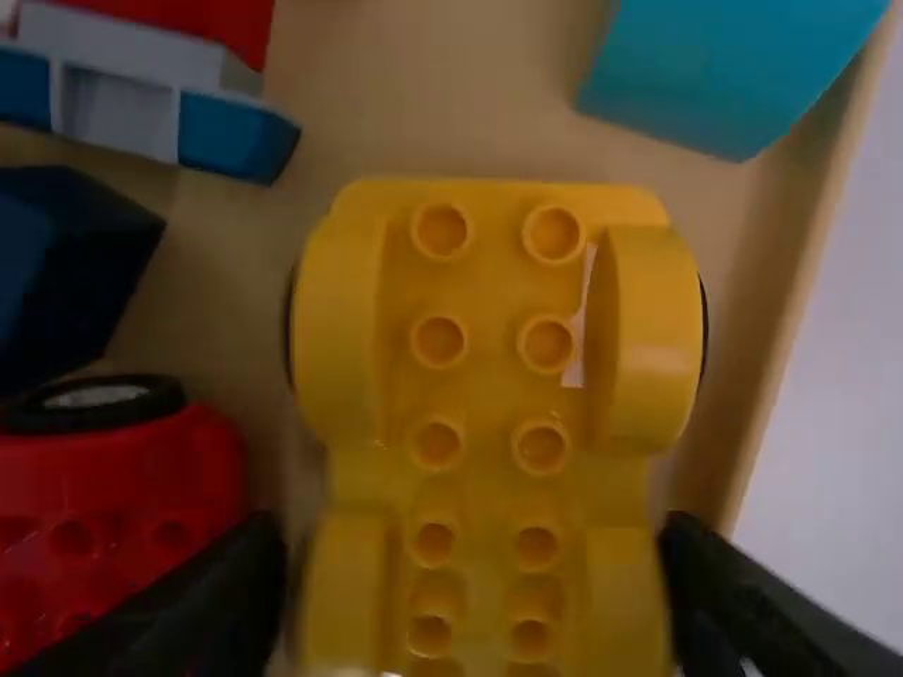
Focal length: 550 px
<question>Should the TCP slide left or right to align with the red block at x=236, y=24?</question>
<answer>Left.</answer>
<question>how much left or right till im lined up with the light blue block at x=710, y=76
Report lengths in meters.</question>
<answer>Right: 0.036 m.</answer>
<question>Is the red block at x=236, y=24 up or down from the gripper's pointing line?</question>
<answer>Up.</answer>
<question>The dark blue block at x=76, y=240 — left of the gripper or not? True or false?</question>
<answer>True.</answer>
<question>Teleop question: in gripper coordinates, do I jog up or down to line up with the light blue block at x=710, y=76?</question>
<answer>Up.</answer>
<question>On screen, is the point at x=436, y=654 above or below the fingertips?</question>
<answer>Below.</answer>
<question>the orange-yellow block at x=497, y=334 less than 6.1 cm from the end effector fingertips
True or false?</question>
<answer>True.</answer>
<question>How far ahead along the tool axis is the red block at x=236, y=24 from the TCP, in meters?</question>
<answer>0.031 m.</answer>
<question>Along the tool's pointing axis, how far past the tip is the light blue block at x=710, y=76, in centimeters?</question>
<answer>2.1 cm.</answer>
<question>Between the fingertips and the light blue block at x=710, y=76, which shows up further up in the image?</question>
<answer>The light blue block at x=710, y=76.</answer>
